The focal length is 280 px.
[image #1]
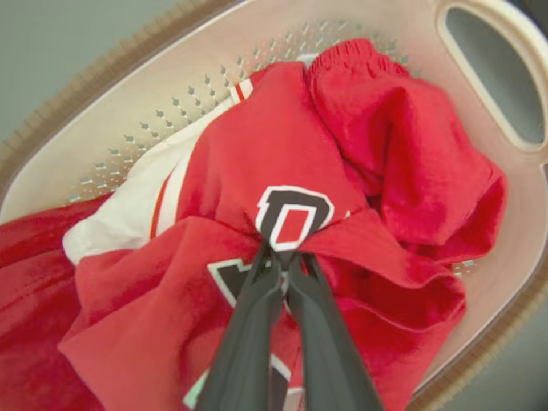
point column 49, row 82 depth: 0.280m
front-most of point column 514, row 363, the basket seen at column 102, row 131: The basket seen at column 102, row 131
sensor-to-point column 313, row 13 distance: 0.185m
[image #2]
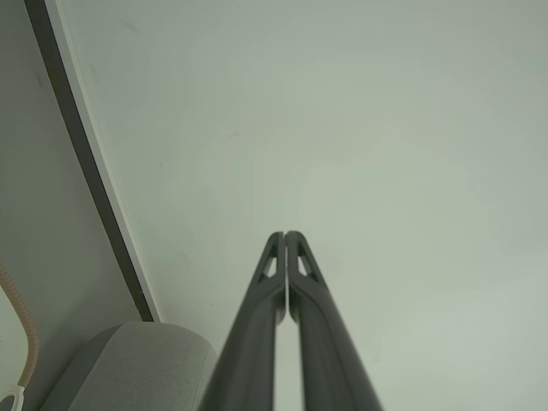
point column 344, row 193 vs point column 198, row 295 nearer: Point column 344, row 193
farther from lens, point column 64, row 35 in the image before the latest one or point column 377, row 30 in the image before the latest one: Point column 64, row 35 in the image before the latest one
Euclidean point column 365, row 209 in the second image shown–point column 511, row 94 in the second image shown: 0.381m
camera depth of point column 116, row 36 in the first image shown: 0.285m
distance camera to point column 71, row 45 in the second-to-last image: 0.282m
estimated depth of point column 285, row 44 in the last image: 0.540m
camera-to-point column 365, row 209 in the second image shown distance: 0.702m
